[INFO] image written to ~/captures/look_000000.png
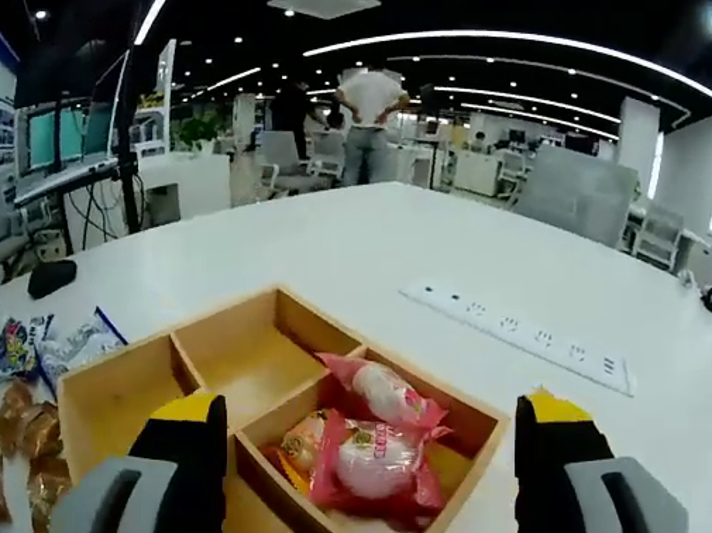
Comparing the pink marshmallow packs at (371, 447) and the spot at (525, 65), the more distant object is the spot at (525, 65).
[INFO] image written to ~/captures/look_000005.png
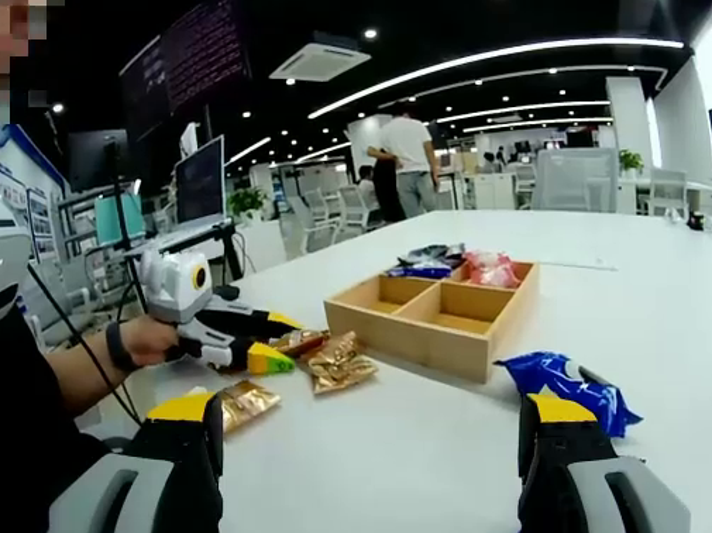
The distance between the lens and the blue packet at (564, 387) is 15.3 centimeters.
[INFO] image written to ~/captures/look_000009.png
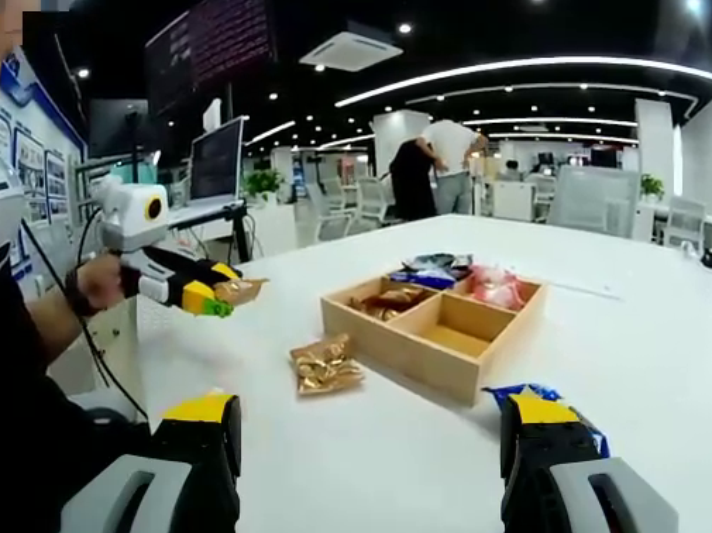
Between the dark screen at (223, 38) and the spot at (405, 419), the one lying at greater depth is the dark screen at (223, 38).
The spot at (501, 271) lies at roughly 34.7 centimeters from the camera.
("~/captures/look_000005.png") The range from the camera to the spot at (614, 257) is 40.1 centimeters.
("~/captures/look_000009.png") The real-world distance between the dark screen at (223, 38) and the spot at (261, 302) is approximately 76.2 centimeters.
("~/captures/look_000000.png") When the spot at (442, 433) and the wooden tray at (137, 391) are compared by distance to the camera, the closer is the spot at (442, 433).
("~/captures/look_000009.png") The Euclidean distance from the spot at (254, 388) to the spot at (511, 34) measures 412.5 centimeters.
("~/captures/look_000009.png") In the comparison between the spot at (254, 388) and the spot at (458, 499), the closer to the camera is the spot at (458, 499).
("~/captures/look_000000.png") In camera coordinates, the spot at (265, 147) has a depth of 278.7 centimeters.
